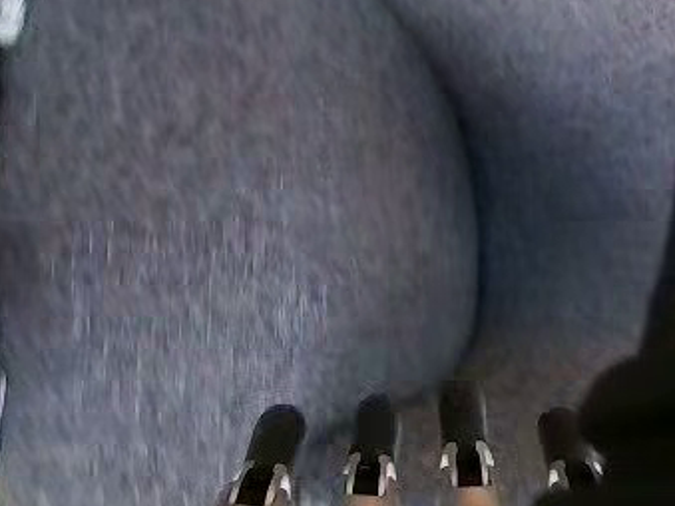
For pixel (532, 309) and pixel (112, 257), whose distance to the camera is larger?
I'd go with pixel (532, 309).
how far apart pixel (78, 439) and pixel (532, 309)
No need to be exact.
56 cm or so.
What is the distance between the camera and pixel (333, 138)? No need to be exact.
I'd estimate 58 cm.
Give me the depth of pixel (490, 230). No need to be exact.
The depth is 86 cm.
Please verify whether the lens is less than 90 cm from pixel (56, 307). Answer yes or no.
yes
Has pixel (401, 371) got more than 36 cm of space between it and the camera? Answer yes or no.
yes
